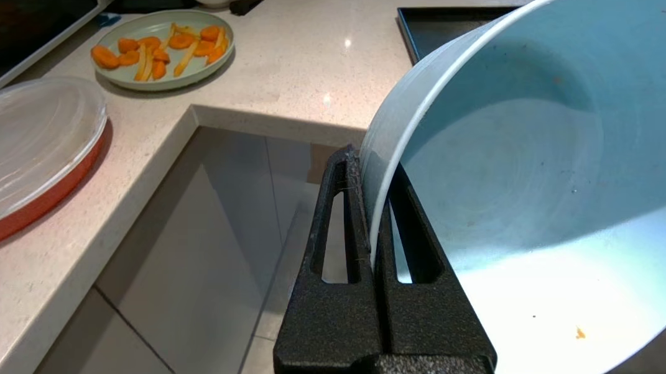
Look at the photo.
**What's the camera's distance to the spot at pixel (83,51)?**
Somewhere near 0.586 m.

**What's the camera's distance to the spot at pixel (352,136)?**
Somewhere near 0.502 m.

**What's the camera's distance to the spot at pixel (301,177)?**
Somewhere near 1.254 m.

**What's the camera's distance to the spot at pixel (342,69)?**
Somewhere near 0.572 m.

